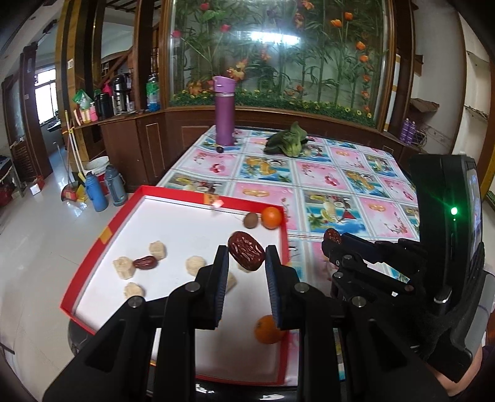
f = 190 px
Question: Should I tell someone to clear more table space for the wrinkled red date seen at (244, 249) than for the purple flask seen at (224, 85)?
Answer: no

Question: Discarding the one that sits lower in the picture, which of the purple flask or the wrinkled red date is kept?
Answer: the purple flask

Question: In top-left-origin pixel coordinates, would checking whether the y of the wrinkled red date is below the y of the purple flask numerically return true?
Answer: no

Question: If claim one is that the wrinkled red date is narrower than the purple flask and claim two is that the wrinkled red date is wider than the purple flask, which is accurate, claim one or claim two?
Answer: claim one

